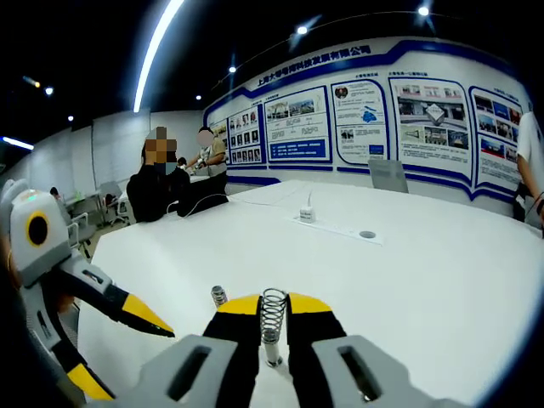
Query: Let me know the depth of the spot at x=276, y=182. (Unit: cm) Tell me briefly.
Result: Somewhere near 305cm.
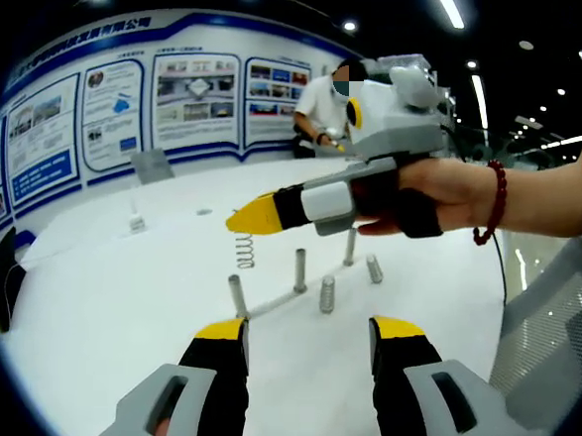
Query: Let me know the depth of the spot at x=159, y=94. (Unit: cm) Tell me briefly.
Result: Somewhere near 147cm.
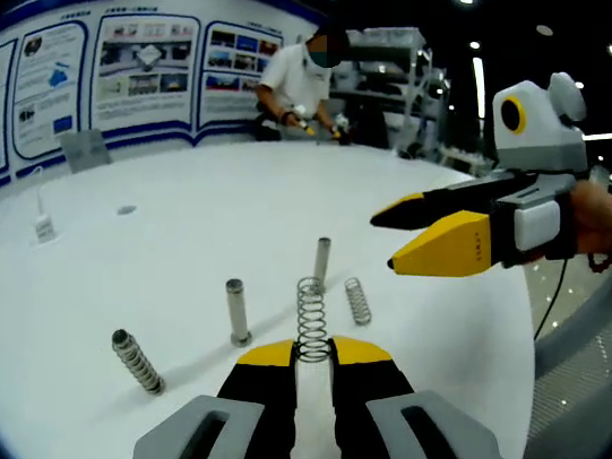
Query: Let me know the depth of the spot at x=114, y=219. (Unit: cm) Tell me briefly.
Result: Somewhere near 31cm.
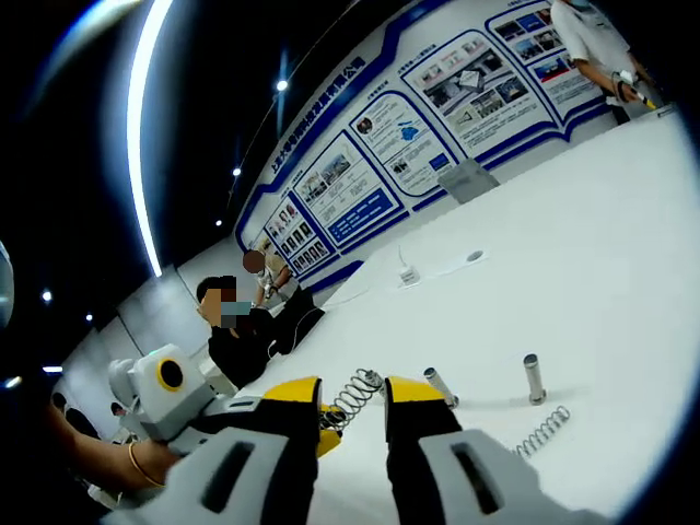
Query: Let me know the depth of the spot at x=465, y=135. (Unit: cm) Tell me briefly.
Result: Somewhere near 159cm.
